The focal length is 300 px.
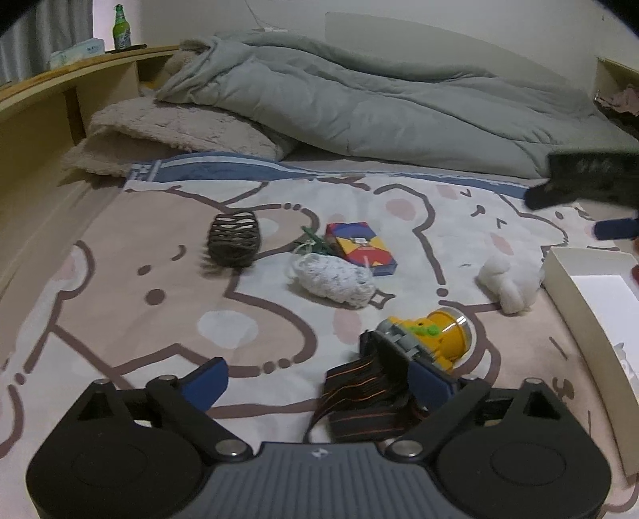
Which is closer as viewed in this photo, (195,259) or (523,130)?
(195,259)

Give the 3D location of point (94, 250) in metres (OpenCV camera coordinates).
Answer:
(-0.297, -0.054, 0.311)

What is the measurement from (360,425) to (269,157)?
1.685 feet

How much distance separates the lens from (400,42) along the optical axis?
785 mm

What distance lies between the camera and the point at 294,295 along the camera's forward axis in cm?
31.6

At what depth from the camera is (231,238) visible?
12.84 inches

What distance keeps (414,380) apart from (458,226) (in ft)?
1.144

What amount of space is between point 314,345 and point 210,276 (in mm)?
153

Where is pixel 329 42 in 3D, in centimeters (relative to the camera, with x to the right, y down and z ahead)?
(3.9, -90.5, 80.1)

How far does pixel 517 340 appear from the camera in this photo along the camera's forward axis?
267 mm

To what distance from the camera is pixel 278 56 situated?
0.574m

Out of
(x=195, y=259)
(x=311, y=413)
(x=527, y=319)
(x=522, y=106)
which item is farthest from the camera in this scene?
(x=522, y=106)

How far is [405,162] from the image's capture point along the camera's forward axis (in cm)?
61.4

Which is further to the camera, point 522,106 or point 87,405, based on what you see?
point 522,106

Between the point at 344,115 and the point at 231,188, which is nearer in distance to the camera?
the point at 231,188

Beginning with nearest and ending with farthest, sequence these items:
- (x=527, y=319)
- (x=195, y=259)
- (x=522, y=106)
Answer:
(x=527, y=319) < (x=195, y=259) < (x=522, y=106)

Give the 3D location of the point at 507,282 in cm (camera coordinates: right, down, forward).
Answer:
(21.3, -1.0, 29.1)

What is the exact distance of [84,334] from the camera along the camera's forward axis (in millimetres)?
232

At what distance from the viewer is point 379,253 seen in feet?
1.153

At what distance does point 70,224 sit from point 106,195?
10.3 centimetres

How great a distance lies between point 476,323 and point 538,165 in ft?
2.205

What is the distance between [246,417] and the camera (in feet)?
0.702

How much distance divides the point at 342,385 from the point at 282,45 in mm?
858
